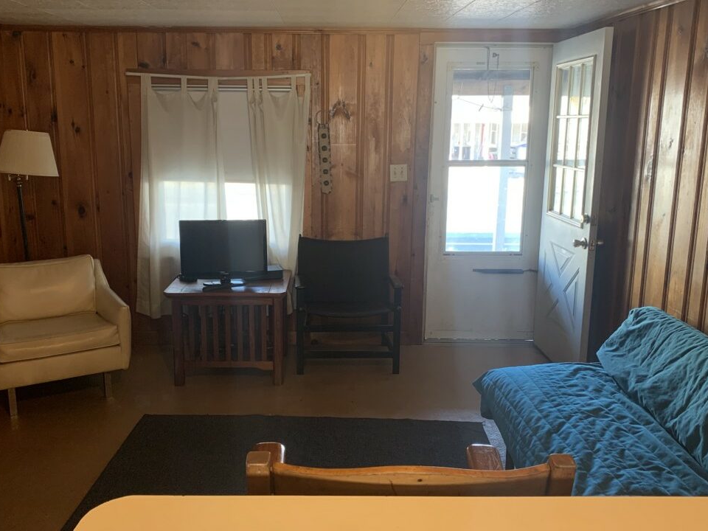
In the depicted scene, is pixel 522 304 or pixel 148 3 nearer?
pixel 148 3

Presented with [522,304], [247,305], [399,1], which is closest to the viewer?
[399,1]

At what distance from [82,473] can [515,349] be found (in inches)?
116

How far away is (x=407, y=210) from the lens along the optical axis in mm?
4538

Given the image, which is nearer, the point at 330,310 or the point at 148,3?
the point at 148,3

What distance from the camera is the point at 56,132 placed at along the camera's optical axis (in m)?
4.30

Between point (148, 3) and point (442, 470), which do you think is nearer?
point (442, 470)

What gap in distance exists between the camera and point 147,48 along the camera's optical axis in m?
4.23

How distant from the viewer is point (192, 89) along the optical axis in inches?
168

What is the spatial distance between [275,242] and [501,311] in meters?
1.69

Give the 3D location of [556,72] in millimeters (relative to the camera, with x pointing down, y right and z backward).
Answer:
(-1222, 1281, -4214)

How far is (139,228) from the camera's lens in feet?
14.4

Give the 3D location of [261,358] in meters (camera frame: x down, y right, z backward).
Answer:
(0.58, -0.57, -4.03)

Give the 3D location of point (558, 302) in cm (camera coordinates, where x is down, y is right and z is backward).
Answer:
(23, 127, -414)

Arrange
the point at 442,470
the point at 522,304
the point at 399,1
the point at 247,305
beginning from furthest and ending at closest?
the point at 522,304 > the point at 247,305 > the point at 399,1 > the point at 442,470

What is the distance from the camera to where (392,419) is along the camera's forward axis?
353 centimetres

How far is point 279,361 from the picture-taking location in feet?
12.9

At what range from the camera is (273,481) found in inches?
44.5

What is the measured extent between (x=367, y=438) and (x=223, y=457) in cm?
72

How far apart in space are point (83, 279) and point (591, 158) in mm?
3048

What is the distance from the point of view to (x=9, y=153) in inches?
149

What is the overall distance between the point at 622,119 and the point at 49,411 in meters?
3.54

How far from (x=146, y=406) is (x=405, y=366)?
165 centimetres
